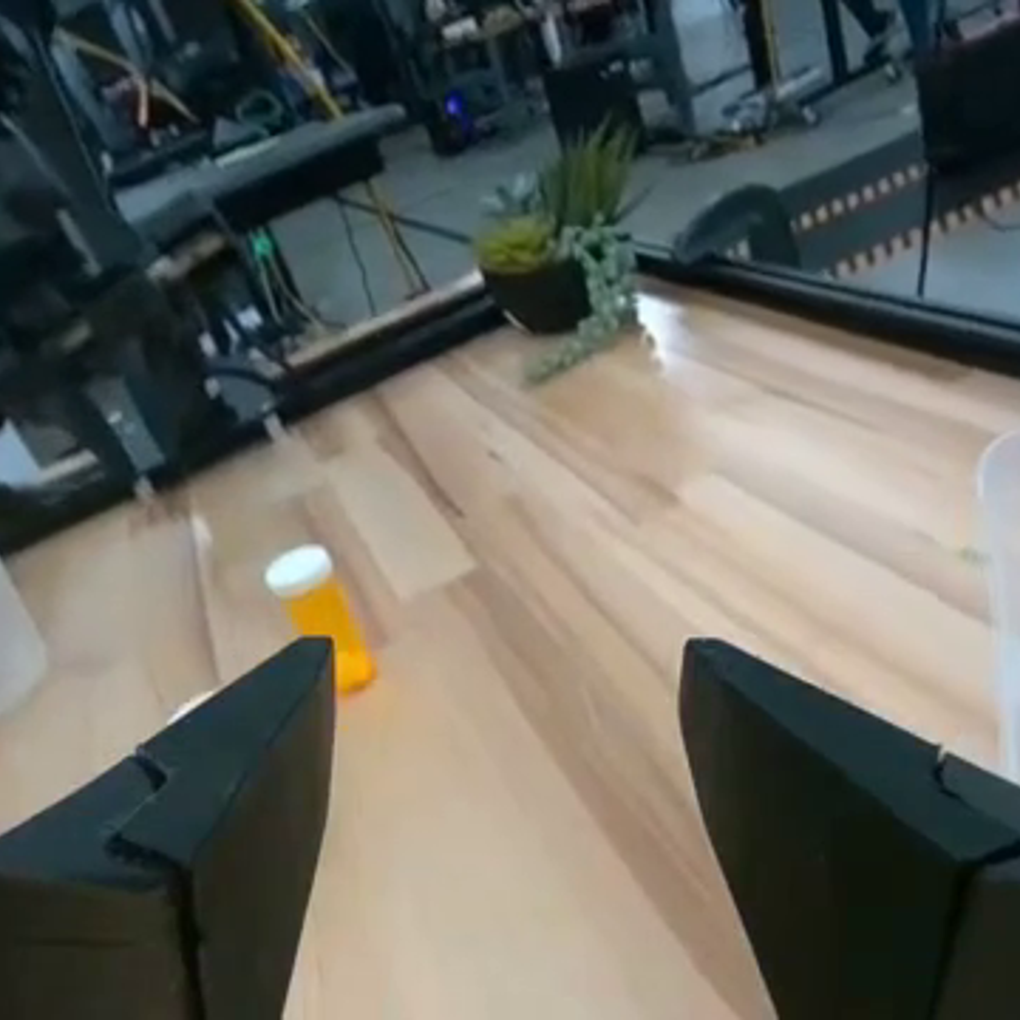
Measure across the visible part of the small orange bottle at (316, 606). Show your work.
Real size ~ 6.7 cm
Edges: (289, 551), (358, 691)
Size in the image = sqrt((358 - 289)**2 + (691 - 551)**2) = 156 px
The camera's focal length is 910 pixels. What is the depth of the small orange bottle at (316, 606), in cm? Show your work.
Distance = focal length * real size / size in the image = 910 * 6.7 / 156 = 39.1 cm
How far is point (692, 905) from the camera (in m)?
0.25
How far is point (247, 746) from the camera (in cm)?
7.5
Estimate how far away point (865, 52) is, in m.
4.50
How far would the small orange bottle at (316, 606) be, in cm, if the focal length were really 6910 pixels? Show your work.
Distance = focal length * real size / size in the image = 6910 * 6.7 / 156 = 296.8 cm
